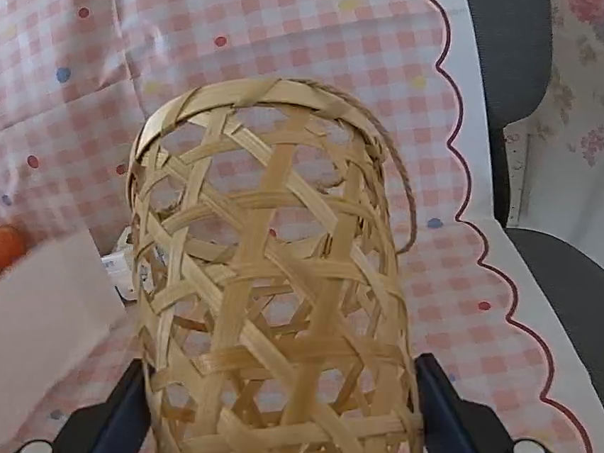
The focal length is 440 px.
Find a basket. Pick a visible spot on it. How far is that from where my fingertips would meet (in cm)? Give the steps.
Where the fingertips would meet: at (283, 378), depth ≈ 12.9 cm
Basket: at (283, 398), depth ≈ 8.9 cm
Ahead = object depth - fingertip depth = 8.9 - 12.9 = -4.0 cm
Right of the fingertips ≈ 0.0 cm
Down from the fingertips ≈ -0.7 cm
Total distance = sqrt(ahead^2 + right^2 + down^2) = sqrt((-4.0)^2 + 0.0^2 + (-0.7)^2) = 4.1 cm
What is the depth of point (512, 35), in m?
0.307
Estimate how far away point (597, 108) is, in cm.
45.5
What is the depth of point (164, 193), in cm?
11.2
